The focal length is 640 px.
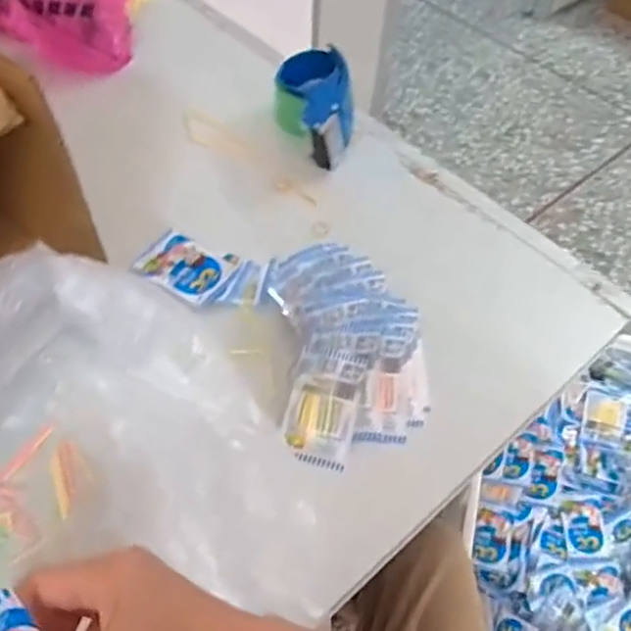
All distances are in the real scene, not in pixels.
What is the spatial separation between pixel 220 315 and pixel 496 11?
215.0 centimetres

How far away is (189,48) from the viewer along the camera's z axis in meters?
0.95

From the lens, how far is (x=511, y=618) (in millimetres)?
946

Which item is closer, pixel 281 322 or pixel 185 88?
pixel 281 322

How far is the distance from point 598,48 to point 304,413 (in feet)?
7.28

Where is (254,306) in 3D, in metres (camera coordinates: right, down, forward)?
(-0.064, -0.010, 0.671)

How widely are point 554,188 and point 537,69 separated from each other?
58.4cm

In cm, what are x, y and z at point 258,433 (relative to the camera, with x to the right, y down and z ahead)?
(-4.4, 9.1, 49.6)

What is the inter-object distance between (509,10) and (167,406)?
7.657 feet

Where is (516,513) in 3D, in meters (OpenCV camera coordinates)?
(0.306, 0.302, 0.978)

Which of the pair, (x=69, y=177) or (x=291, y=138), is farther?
(x=291, y=138)

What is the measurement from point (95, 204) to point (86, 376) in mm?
456

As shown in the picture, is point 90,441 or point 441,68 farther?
point 441,68

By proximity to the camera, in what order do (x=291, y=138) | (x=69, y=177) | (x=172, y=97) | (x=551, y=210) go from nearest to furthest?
(x=69, y=177)
(x=291, y=138)
(x=172, y=97)
(x=551, y=210)

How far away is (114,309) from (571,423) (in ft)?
2.66

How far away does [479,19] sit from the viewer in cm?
235.1

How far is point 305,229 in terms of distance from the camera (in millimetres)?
752

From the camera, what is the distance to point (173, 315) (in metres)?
0.52

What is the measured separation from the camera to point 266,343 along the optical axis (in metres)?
0.65

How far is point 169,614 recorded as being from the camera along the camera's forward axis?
0.32 m

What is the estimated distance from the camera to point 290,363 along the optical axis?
62.8 centimetres

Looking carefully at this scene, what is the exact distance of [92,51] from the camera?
87.8 cm

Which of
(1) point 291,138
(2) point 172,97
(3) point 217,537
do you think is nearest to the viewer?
(3) point 217,537
